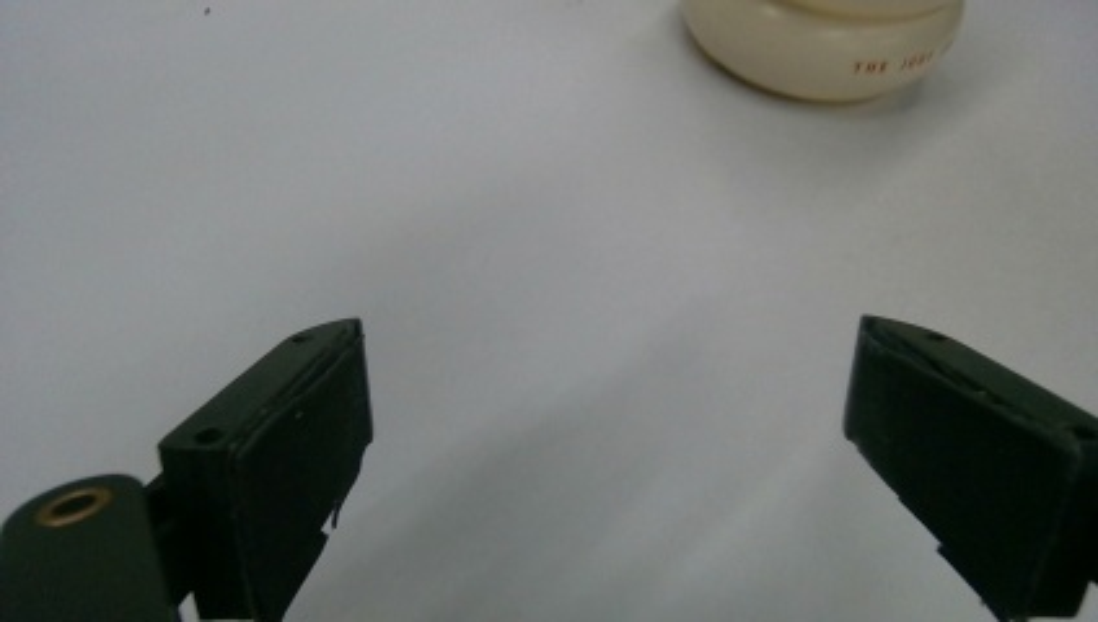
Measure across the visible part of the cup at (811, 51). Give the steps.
Physical size ≈ 8.2 cm
Opposite edges: (705, 51), (943, 51)
Size in pixels = 943 - 705 = 238 px
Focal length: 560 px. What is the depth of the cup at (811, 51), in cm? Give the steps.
Distance = focal length × physical size / size in pixels = 560 × 8.2 / 238 = 19.3 cm
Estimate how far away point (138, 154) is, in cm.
18.3
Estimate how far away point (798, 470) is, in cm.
13.5
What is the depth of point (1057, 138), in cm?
20.2
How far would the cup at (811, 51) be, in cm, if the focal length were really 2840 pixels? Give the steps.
Distance = focal length × physical size / size in pixels = 2840 × 8.2 / 238 = 97.8 cm
